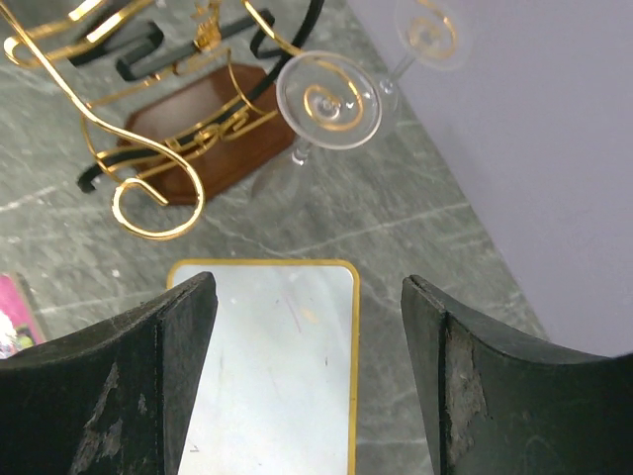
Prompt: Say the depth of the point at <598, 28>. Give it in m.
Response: 0.367 m

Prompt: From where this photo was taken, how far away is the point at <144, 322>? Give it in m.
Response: 0.091 m

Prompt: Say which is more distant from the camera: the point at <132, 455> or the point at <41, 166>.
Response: the point at <41, 166>

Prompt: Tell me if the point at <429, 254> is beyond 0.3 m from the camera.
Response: yes

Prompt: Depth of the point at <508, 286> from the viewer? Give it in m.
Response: 0.604 m

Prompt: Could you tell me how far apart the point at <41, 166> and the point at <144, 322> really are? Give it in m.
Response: 0.445 m

